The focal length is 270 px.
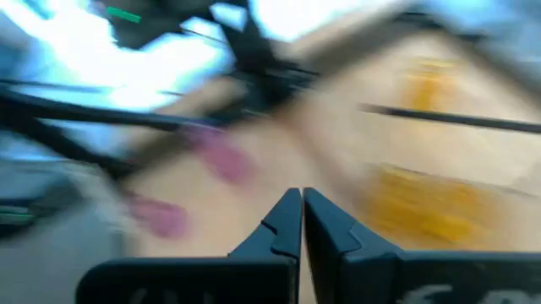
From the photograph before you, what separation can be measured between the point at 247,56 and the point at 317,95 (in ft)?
0.564

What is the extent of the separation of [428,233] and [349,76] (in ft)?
1.157

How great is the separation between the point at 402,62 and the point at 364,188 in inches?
11.20

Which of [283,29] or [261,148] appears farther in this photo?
[283,29]

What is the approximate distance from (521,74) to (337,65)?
31.3cm

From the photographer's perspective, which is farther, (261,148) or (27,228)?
(27,228)

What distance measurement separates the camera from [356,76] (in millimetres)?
558

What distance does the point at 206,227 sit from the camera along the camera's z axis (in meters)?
0.474

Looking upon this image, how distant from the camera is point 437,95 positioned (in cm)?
42.9

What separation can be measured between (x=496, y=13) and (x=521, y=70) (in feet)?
0.431

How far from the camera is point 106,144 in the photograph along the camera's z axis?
52.1 centimetres

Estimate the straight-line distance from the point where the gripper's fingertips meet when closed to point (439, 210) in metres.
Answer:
0.231

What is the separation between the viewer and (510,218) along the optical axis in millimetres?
330

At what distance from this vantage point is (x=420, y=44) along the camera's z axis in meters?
0.557

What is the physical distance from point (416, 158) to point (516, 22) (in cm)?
34.4

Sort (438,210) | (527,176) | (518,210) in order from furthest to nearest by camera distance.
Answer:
(527,176), (518,210), (438,210)

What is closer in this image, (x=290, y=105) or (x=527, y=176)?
(x=527, y=176)

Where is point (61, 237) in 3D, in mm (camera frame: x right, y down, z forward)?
(-430, 172, 544)

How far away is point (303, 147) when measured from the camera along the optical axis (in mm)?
506

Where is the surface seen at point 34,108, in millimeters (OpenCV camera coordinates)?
(-332, -60, 373)

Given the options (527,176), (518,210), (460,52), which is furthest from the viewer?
(460,52)

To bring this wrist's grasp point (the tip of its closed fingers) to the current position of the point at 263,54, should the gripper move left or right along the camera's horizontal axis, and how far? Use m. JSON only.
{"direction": "left", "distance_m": 0.031}

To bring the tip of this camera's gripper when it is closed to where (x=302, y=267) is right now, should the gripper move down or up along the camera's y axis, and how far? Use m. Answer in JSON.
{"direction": "down", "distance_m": 0.151}

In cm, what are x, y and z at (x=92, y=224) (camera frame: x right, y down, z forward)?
(-36.4, 14.4, 54.0)

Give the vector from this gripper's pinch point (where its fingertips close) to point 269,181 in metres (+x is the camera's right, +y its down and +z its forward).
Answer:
(-0.022, 0.033, 0.380)

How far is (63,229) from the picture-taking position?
55.2 centimetres

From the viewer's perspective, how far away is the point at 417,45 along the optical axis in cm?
55.8
